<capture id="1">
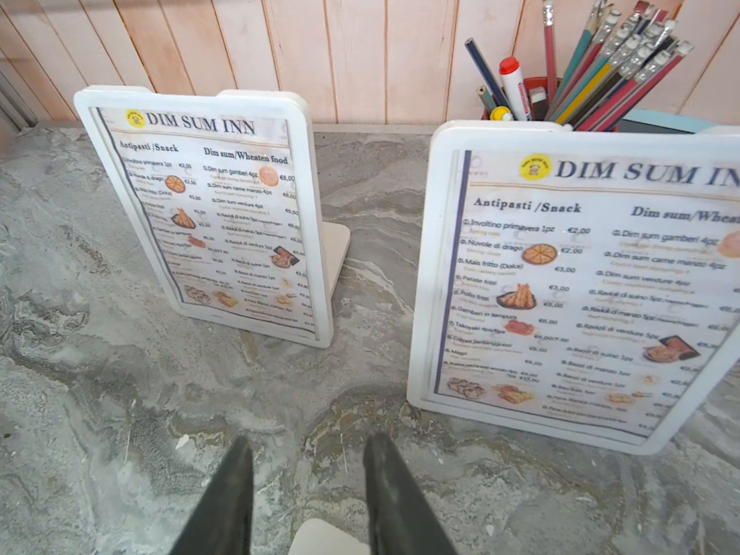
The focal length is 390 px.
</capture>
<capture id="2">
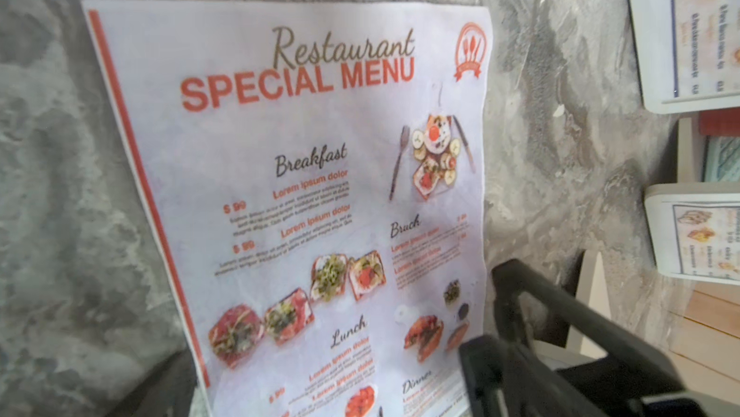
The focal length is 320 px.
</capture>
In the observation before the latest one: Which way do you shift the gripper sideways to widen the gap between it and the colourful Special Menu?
left
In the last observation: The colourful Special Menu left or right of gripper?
right
